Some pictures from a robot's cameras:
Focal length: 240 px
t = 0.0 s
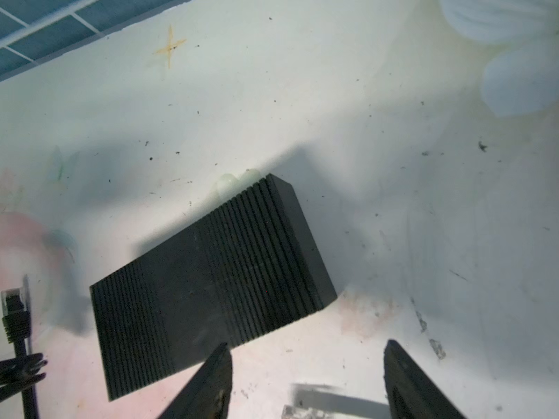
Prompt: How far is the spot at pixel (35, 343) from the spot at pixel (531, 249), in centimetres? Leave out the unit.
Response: 36.2

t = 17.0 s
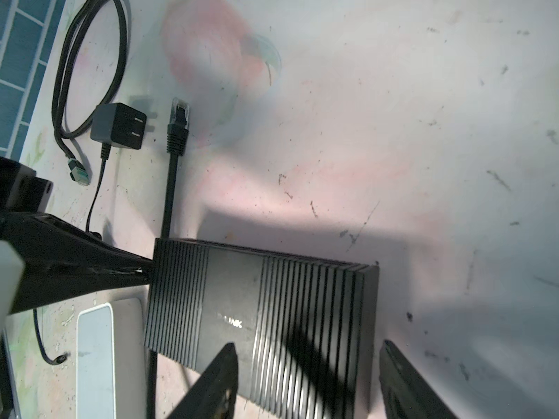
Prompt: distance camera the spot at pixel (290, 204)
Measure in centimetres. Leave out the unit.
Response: 14.6

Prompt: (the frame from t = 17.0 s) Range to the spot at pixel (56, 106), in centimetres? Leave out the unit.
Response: 41.9

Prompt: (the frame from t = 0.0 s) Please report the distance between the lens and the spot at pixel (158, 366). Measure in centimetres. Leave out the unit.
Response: 13.3

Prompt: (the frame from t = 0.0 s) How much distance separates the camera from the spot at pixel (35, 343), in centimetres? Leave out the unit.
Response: 22.6

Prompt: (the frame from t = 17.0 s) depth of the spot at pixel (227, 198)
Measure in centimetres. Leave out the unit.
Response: 17.8

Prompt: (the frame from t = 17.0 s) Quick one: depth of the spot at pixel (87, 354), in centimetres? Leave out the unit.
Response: 22.3

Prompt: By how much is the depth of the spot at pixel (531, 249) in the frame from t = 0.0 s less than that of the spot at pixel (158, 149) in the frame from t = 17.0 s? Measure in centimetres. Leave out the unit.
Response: 14.7

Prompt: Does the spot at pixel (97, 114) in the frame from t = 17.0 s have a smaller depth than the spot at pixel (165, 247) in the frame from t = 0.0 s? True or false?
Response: False.

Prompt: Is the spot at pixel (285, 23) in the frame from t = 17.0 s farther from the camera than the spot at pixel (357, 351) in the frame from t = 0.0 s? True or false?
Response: True.

